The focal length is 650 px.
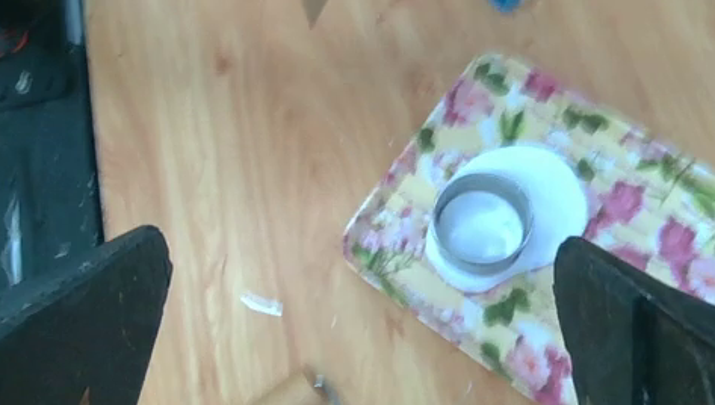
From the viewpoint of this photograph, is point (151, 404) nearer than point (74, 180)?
Yes

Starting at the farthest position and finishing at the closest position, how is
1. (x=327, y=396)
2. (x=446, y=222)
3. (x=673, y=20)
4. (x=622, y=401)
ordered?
(x=673, y=20), (x=446, y=222), (x=327, y=396), (x=622, y=401)

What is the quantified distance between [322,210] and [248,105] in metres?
0.114

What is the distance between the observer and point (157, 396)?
47.9 centimetres

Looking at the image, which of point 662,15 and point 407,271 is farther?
point 662,15

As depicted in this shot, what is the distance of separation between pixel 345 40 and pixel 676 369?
0.498 meters

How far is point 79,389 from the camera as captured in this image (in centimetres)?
10.6

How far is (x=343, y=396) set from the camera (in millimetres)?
467

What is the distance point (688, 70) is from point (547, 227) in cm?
18.7

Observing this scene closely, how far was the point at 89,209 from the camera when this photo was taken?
52.7cm

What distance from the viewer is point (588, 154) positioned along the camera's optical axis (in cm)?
49.9

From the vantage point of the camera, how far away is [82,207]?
527 mm

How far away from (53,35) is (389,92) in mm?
304

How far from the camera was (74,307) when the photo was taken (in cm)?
10.3

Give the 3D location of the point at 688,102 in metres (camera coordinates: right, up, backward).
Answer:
(0.268, 0.081, -0.507)

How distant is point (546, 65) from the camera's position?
0.529 meters

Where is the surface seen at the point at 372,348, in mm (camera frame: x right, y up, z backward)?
(12, -105, -475)

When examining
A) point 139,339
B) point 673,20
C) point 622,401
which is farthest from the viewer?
point 673,20

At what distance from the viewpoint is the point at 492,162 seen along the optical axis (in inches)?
19.45

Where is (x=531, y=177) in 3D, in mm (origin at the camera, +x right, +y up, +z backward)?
(132, 19, -486)

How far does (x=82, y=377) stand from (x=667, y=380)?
0.089 metres

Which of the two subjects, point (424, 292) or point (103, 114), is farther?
point (103, 114)

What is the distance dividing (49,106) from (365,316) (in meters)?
0.324
